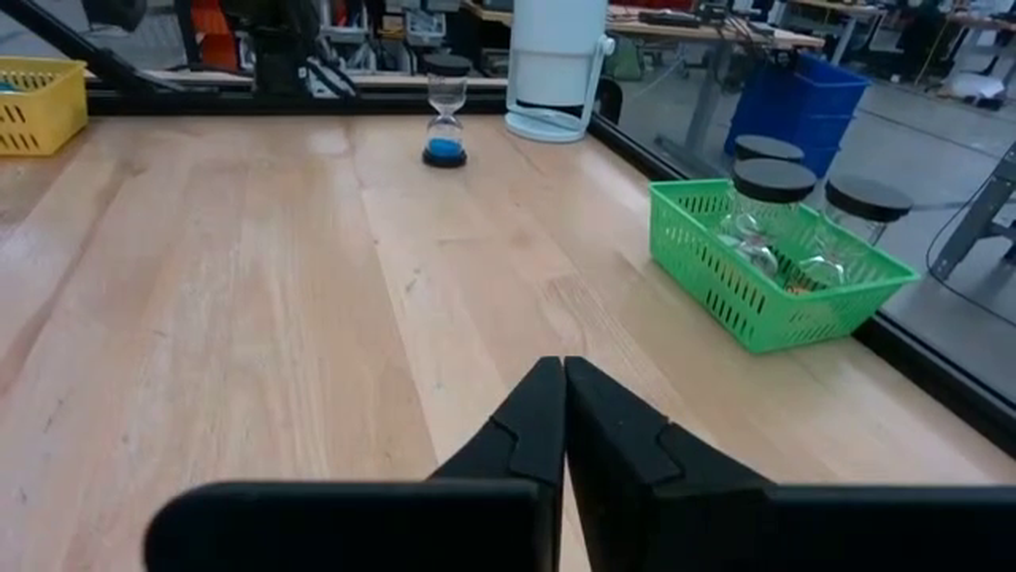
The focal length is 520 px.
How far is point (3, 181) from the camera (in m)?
0.40
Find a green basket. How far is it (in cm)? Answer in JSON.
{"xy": [773, 318], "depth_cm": 30.3}
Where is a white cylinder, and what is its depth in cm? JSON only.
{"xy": [559, 26], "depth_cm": 54.6}
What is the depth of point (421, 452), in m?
0.24
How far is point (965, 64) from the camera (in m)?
4.21
